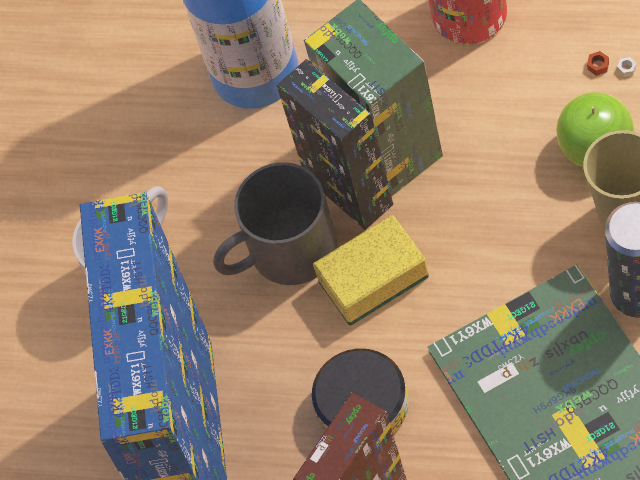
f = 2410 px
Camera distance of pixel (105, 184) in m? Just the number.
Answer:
2.34
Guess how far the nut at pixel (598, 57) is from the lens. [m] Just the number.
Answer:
2.32
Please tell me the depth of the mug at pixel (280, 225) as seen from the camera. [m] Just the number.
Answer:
2.28
